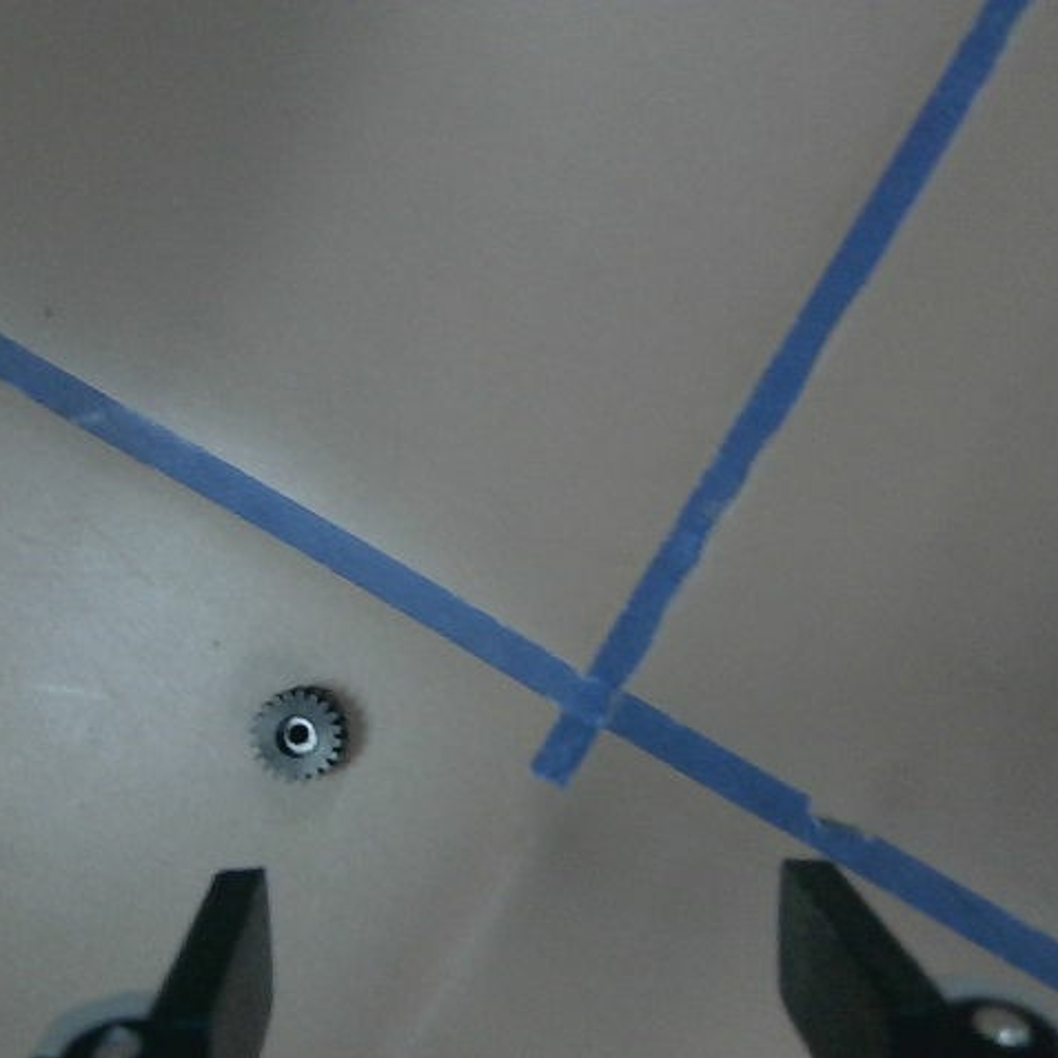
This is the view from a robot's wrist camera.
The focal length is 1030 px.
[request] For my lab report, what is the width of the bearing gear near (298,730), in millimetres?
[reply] 22 mm.
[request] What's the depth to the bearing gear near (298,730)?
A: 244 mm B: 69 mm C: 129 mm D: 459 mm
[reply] A
